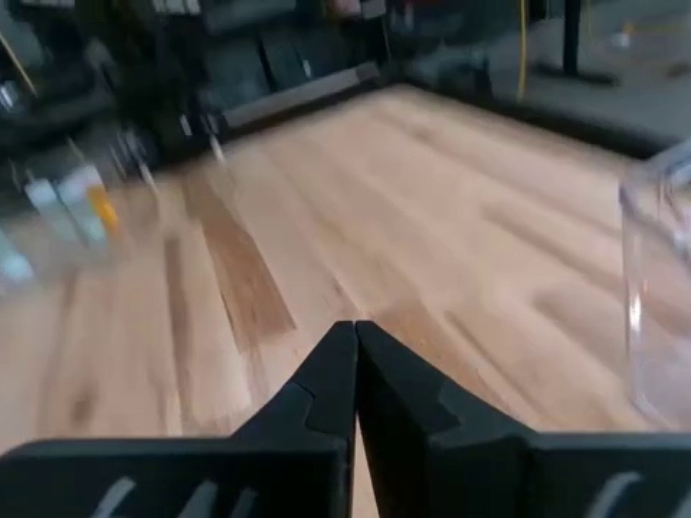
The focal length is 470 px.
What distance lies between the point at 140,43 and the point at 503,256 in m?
0.534

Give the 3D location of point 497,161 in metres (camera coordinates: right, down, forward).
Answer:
(0.149, -0.096, 0.471)

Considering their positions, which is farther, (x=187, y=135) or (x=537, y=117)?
(x=187, y=135)

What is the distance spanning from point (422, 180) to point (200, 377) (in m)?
0.288

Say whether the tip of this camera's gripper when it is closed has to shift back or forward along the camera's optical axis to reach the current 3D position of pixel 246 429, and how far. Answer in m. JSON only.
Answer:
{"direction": "back", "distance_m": 0.051}

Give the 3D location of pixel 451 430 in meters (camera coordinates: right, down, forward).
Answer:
(0.013, 0.021, 0.059)

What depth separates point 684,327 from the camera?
260 millimetres

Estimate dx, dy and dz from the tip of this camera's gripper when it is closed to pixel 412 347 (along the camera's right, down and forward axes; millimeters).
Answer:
(37, 36, 179)

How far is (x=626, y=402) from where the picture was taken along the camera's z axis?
0.231 metres

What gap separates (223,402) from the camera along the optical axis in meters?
0.280

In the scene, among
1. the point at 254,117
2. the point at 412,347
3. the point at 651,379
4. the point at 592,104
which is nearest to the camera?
the point at 651,379

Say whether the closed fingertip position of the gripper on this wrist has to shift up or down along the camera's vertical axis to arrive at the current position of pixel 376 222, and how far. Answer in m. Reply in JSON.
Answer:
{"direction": "up", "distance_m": 0.051}

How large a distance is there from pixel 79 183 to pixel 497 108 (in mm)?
494

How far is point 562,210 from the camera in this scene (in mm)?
377

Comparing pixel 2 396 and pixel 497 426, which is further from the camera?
pixel 2 396

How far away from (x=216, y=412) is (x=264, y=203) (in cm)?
27.7

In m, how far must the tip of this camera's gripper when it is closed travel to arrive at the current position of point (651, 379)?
0.200

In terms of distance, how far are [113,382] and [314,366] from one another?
29.0 centimetres

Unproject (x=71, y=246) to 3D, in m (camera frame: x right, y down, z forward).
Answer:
(-0.320, -0.014, 0.521)

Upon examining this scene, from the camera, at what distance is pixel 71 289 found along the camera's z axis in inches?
17.09

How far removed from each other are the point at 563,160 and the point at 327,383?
0.440 metres

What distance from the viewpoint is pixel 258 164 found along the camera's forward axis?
0.615 m

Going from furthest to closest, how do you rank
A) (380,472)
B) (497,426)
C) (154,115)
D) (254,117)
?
(254,117)
(154,115)
(380,472)
(497,426)

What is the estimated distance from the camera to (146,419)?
0.280 meters

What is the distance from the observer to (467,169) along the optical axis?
471mm

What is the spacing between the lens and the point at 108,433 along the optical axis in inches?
10.84

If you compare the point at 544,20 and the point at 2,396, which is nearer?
the point at 2,396
